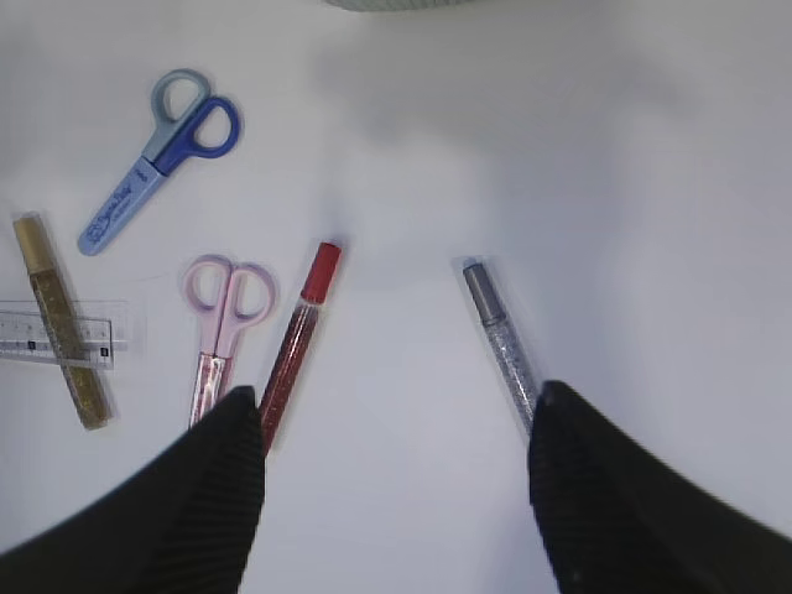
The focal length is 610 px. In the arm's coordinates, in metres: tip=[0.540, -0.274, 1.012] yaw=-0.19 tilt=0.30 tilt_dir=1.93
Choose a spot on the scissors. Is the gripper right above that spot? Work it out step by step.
Scissors: at (171, 142)
Going straight down, the gripper lands at: (447, 252)
Offset right in the image ≈ -0.155 m
Offset up in the image ≈ 0.058 m
Image right, in the arm's axes = (cos(yaw), sin(yaw)) = (cos(-0.19), sin(-0.19)) = (0.982, -0.189)
Image up, in the arm's axes = (-sin(yaw), cos(yaw)) = (0.189, 0.982)
Move = offset right × image right + offset up × image up = -0.155 × (0.982, -0.189) + 0.058 × (0.189, 0.982) = (-0.141, 0.086) m
Goal = tip + move = (0.540, -0.274) + (-0.141, 0.086) = (0.399, -0.188) m
Distance to move = √((-0.141)² + 0.086²) = 0.165 m
Lined up (within 0.02 m)? 0.165 ≥ 0.02, so no
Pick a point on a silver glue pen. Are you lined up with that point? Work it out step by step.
Silver glue pen: at (515, 370)
Going straight down, the gripper lands at: (447, 252)
Offset right in the image ≈ 0.038 m
Offset up in the image ≈ -0.061 m
Image right, in the arm's axes = (cos(yaw), sin(yaw)) = (cos(-0.19), sin(-0.19)) = (0.982, -0.189)
Image up, in the arm's axes = (-sin(yaw), cos(yaw)) = (0.189, 0.982)
Move = offset right × image right + offset up × image up = 0.038 × (0.982, -0.189) + (-0.061) × (0.189, 0.982) = (0.026, -0.067) m
Goal = tip + move = (0.540, -0.274) + (0.026, -0.067) = (0.566, -0.341) m
Distance to move = √(0.026² + (-0.067)²) = 0.072 m
Lined up (within 0.02 m)? 0.072 ≥ 0.02, so no
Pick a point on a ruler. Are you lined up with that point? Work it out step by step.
Ruler: at (22, 331)
Going straight down, the gripper lands at: (447, 252)
Offset right in the image ≈ -0.256 m
Offset up in the image ≈ -0.053 m
Image right, in the arm's axes = (cos(yaw), sin(yaw)) = (cos(-0.19), sin(-0.19)) = (0.982, -0.189)
Image up, in the arm's axes = (-sin(yaw), cos(yaw)) = (0.189, 0.982)
Move = offset right × image right + offset up × image up = -0.256 × (0.982, -0.189) + (-0.053) × (0.189, 0.982) = (-0.261, -0.004) m
Goal = tip + move = (0.540, -0.274) + (-0.261, -0.004) = (0.279, -0.278) m
Distance to move = √((-0.261)² + (-0.004)²) = 0.261 m
Lined up (within 0.02 m)? 0.261 ≥ 0.02, so no
